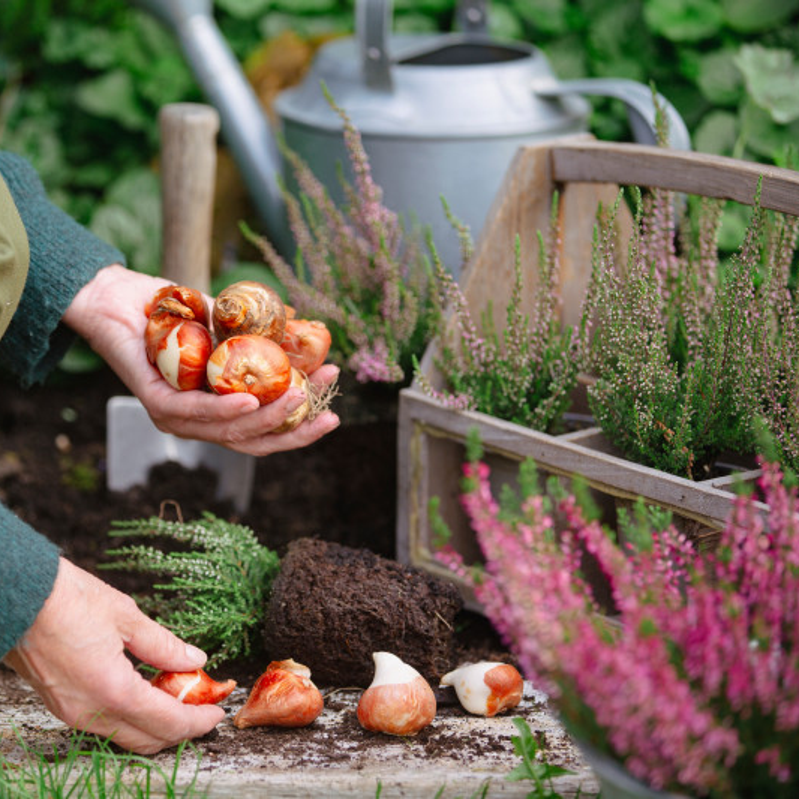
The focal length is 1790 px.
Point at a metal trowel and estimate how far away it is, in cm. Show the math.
Pixel: (186, 272)
Endpoints: (168, 460), (192, 104)
Size in pixels = √((192 − 168)² + (460 − 104)²) = 357 px
Real size ≈ 27.0 cm
Depth = focal length × real size / size in pixels = 1790 × 27.0 / 357 = 135.4 cm
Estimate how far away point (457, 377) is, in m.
1.084
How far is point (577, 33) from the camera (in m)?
1.547
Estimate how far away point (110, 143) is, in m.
1.707
